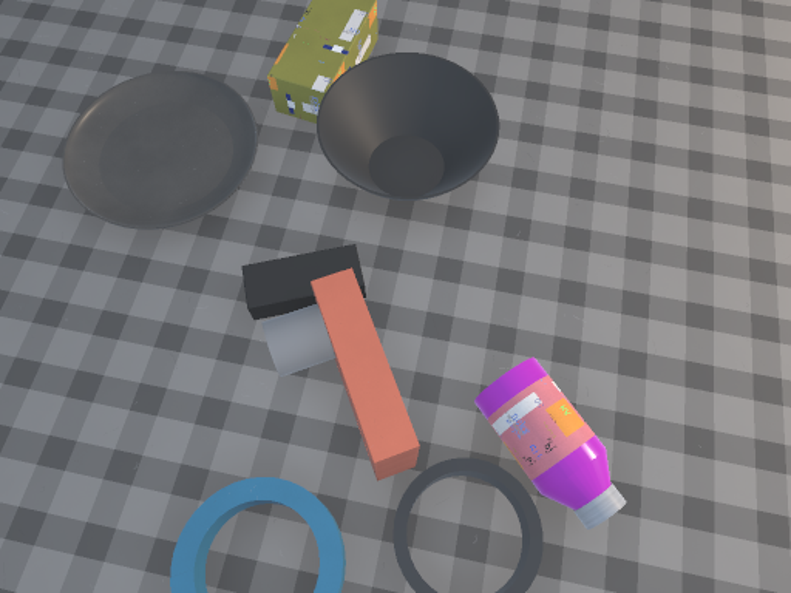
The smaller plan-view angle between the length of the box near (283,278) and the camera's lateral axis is 13 degrees.
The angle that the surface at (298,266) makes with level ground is 0 degrees.
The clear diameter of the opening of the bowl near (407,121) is 13.4 cm.
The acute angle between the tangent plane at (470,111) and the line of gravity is 32 degrees.
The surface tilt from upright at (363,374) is 90 degrees.
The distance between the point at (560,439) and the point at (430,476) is 8.5 cm.
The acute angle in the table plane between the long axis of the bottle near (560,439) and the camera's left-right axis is 57 degrees.
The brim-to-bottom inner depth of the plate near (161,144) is 1.3 cm.
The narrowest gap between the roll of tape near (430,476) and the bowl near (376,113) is 18.0 cm.
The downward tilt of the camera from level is 66 degrees.
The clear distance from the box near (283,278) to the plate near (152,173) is 6.1 cm.
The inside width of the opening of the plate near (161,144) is 15.7 cm.
